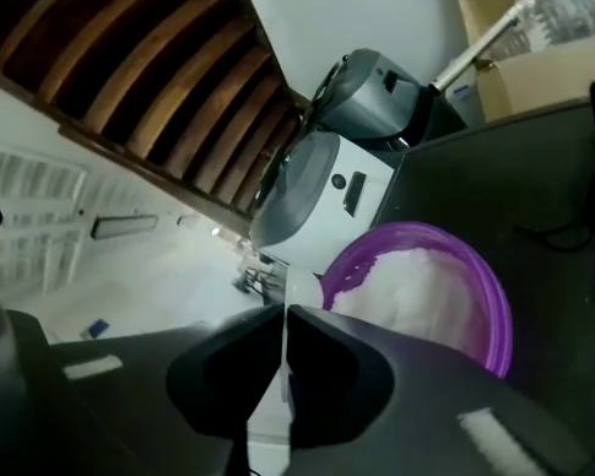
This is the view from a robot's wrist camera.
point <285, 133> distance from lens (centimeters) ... 168.4
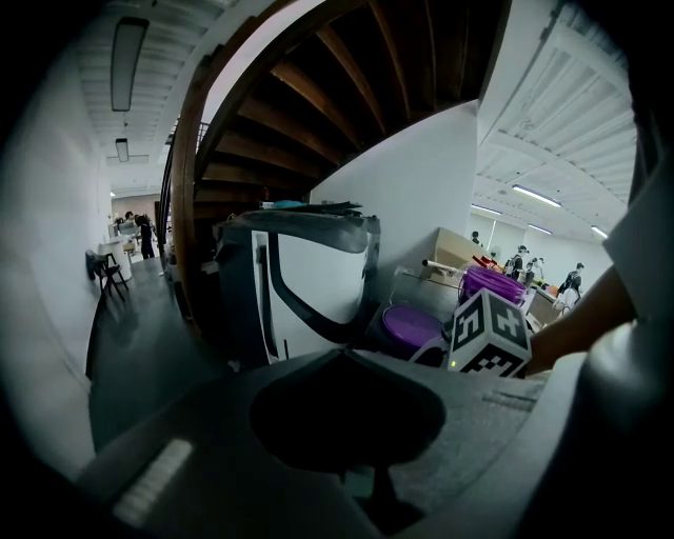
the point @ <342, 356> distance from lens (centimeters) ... 9.7
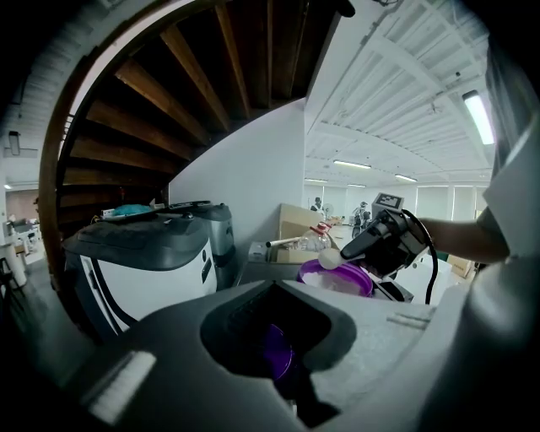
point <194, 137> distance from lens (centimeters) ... 99.8
